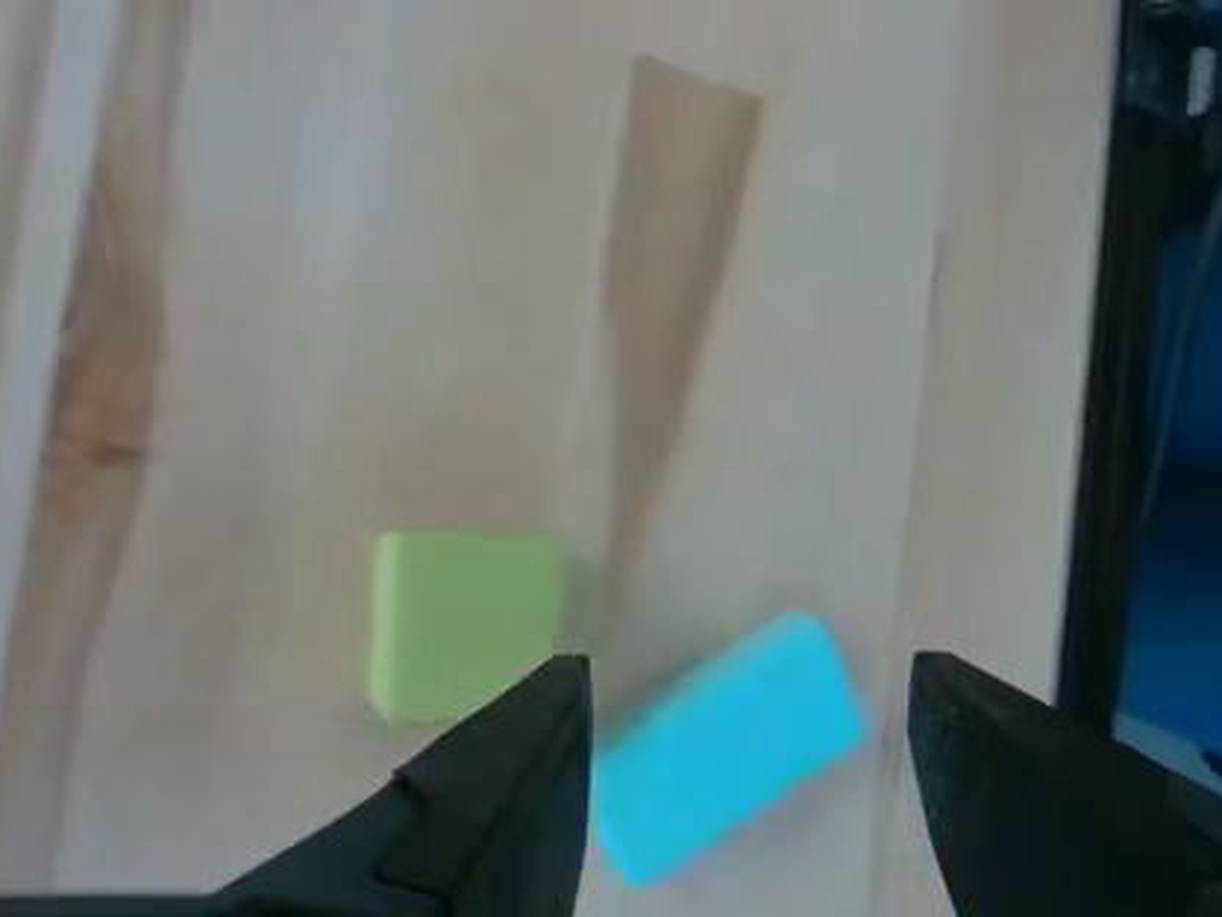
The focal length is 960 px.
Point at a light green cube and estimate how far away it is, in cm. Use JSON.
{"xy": [459, 624], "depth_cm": 18.6}
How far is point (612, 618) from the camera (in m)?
0.198
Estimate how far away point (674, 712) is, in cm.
19.0
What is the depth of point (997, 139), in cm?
23.8
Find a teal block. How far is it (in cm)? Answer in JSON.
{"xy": [729, 748], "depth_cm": 19.2}
